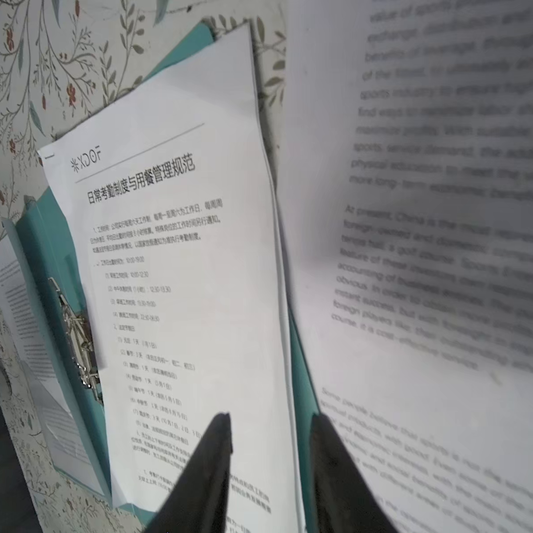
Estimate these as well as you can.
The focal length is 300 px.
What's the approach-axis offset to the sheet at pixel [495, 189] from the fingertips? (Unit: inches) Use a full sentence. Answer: For the fingertips to be even with the sheet at pixel [495, 189], the arm must advance 1.1 inches.
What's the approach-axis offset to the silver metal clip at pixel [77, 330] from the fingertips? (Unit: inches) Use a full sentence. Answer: For the fingertips to be even with the silver metal clip at pixel [77, 330], the arm must advance 5.5 inches.
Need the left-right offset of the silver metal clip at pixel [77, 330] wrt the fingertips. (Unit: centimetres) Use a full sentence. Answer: The lateral move that lines the hand up with the silver metal clip at pixel [77, 330] is 16.1 centimetres to the left.
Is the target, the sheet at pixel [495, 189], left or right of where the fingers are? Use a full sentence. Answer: The sheet at pixel [495, 189] is positioned to the gripper's right.
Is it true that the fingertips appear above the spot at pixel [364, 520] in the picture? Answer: Yes.
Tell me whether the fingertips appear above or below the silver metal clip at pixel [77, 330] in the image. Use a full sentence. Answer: The fingertips appear below the silver metal clip at pixel [77, 330] in the image.
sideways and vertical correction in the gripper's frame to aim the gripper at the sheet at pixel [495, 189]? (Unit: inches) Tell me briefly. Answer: Go 2.8 inches to the right and 2.5 inches up.
